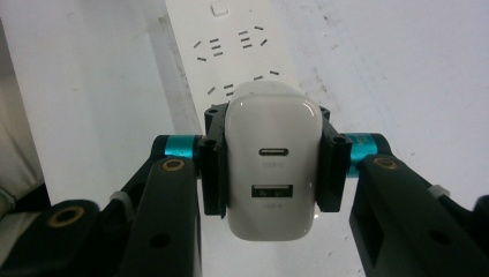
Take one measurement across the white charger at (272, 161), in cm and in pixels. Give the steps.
Physical span ≈ 3.3 cm
Edge pixels: (228, 161), (317, 161)
Span in the image = 317 − 228 = 89 px
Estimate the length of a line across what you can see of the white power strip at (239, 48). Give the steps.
Physical span ≈ 8.4 cm
Edge pixels: (183, 65), (281, 37)
Span in the image = √((281 − 183)² + (65 − 37)²) = 102 px
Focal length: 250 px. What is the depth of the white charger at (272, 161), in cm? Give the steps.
Depth = focal length × physical span ÷ span in the image = 250 × 3.3 ÷ 89 = 9.3 cm
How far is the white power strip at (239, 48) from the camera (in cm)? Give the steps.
Depth = focal length × physical span ÷ span in the image = 250 × 8.4 ÷ 102 = 20.6 cm
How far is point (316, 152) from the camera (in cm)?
9.2
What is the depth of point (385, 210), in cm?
6.1
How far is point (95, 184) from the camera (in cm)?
21.3
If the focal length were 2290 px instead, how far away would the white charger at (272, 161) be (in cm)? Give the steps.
Depth = focal length × physical span ÷ span in the image = 2290 × 3.3 ÷ 89 = 84.9 cm
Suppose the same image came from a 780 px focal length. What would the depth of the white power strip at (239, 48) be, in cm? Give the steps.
Depth = focal length × physical span ÷ span in the image = 780 × 8.4 ÷ 102 = 64.2 cm
